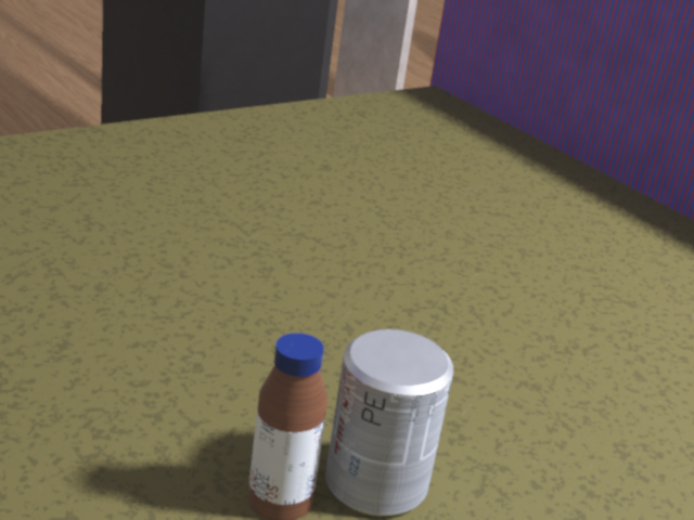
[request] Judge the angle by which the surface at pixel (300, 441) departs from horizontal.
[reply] 90°
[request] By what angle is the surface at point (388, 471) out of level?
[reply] 90°
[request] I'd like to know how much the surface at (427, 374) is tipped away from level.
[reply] 0°
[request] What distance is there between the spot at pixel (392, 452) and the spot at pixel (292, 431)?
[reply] 69 mm
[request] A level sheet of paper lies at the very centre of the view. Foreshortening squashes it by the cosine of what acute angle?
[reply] 62°
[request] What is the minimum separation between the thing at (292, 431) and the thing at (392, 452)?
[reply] 12 mm
